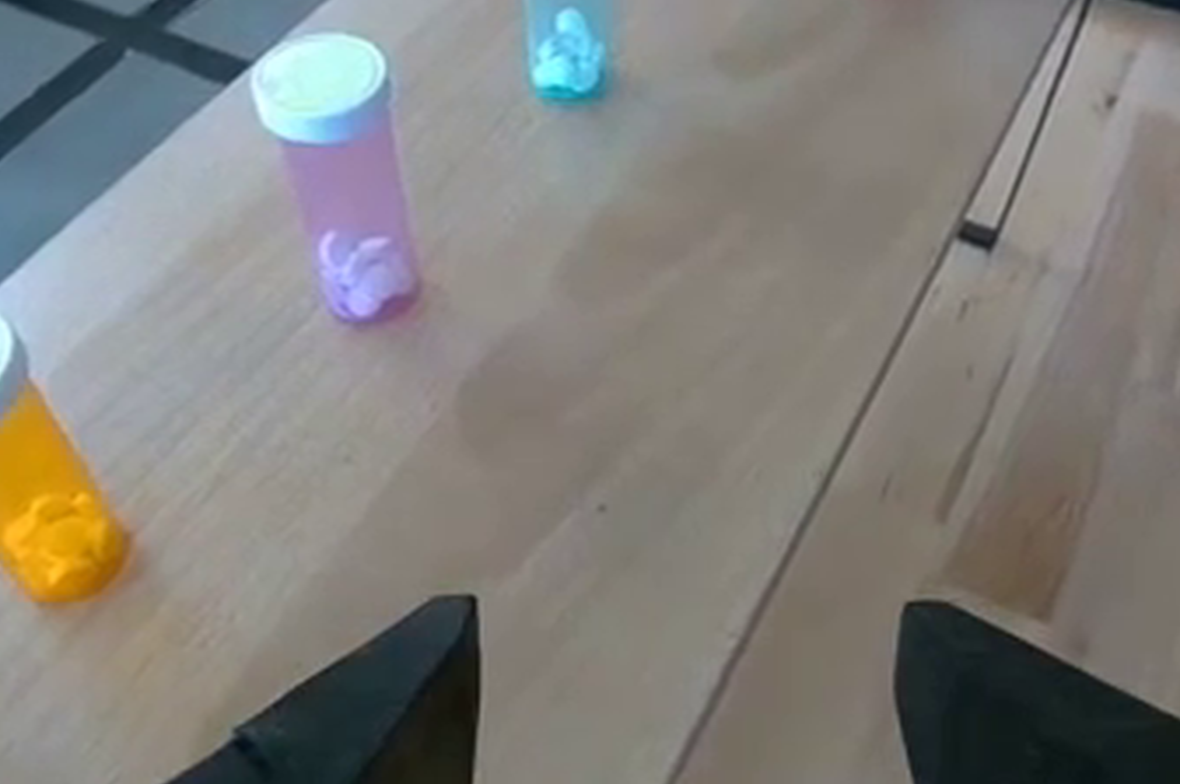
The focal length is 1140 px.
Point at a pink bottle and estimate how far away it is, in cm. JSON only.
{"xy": [323, 75], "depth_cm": 22.1}
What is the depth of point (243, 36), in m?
1.977
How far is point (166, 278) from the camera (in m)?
0.273
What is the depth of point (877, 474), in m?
0.417
